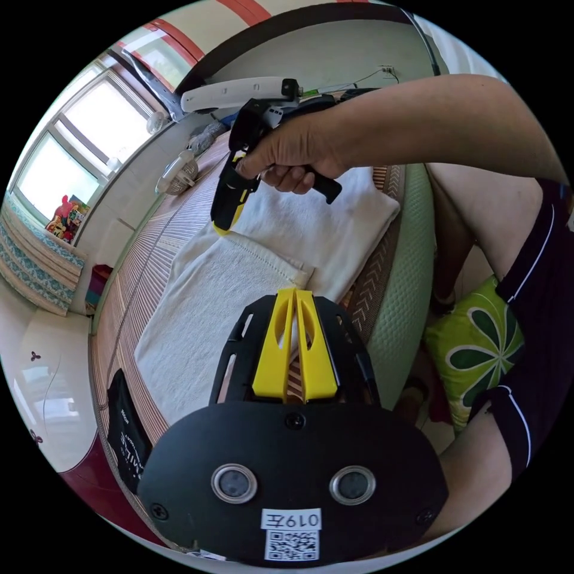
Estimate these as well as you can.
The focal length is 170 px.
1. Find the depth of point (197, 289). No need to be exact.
31 cm
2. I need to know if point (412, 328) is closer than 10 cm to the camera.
no
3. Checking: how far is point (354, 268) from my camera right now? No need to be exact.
25 cm
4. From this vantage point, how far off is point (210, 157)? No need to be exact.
109 cm
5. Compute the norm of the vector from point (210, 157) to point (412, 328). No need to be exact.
174 cm
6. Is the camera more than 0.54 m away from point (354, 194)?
no
